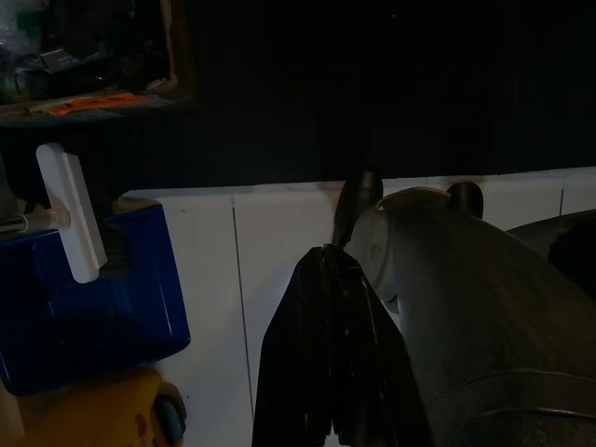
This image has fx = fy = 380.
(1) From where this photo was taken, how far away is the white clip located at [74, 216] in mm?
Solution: about 573 mm
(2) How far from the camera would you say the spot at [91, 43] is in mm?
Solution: about 478 mm
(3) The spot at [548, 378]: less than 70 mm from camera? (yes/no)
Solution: no
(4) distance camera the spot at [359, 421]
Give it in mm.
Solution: about 66 mm
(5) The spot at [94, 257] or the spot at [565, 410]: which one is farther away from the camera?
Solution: the spot at [94, 257]
